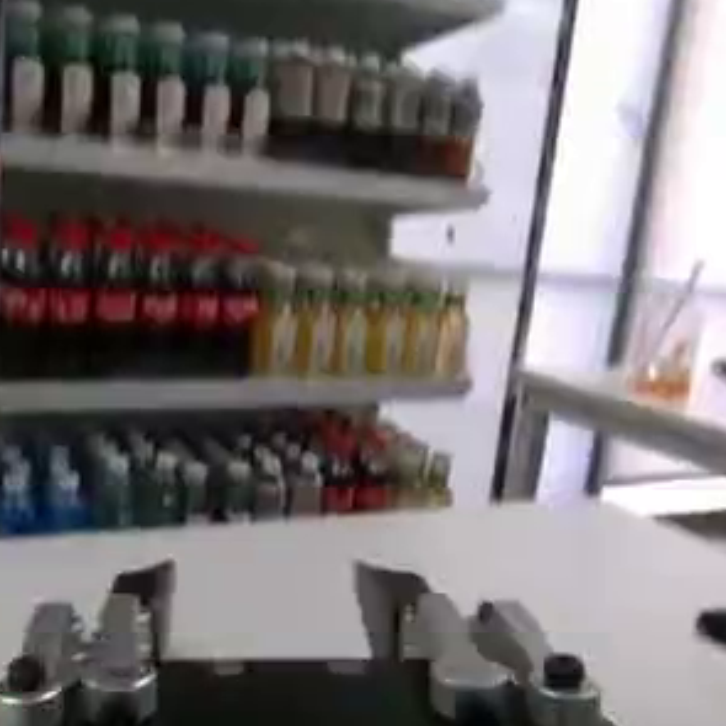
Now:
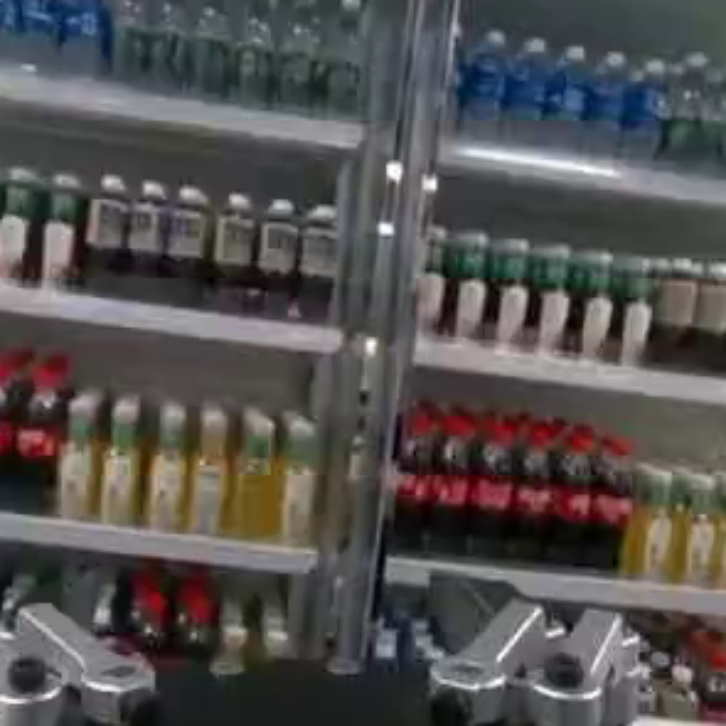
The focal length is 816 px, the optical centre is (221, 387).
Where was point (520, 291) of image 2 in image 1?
[132, 78]
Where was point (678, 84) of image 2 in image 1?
out of view
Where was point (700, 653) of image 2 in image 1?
[328, 441]
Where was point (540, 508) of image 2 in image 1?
[167, 316]
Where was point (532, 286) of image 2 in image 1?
[145, 72]
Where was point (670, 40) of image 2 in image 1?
out of view
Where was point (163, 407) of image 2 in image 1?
out of view
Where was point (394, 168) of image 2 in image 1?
out of view
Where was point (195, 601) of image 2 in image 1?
out of view
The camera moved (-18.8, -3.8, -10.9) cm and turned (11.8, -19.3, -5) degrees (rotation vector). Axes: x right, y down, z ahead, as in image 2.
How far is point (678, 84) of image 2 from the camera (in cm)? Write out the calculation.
Same point in image 1: out of view, so can't triangulate
Depth ≈ 147.0 cm
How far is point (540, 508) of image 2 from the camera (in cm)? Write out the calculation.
Same point in image 1: (167, 316)
Lens distortion: small
Without the rotation = (167, 316) rotated by (-11.8, 19.3, 5) degrees = (448, 494)
Parallax in x = 448 - 540 = -92 px
Pixels from centre = 448 - 221 = 227 px
Depth = (focal length * move right - pixels from centre * move ahead) / parallax = (816 * (-18.8) - 227 * (-10.9)) / (-92) = (-15340.8 - (-2474.3)) / (-92) = -12866.5 / (-92) = 139.9 cm
